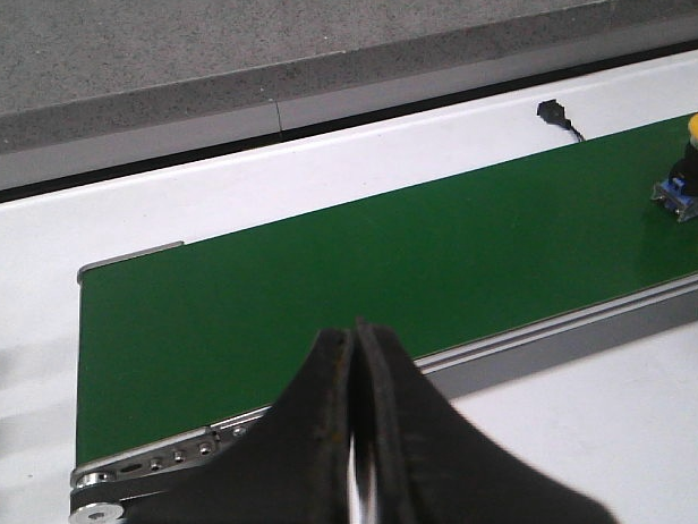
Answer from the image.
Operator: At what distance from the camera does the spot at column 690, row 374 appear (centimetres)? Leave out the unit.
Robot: 40.8
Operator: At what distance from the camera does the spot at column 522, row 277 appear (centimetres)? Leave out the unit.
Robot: 38.5
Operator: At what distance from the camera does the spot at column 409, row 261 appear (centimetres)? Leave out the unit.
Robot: 40.0
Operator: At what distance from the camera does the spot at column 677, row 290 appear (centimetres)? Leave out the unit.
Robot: 38.4
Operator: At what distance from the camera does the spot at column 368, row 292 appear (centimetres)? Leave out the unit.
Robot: 38.6
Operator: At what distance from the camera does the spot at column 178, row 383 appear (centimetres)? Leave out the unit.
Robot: 35.1
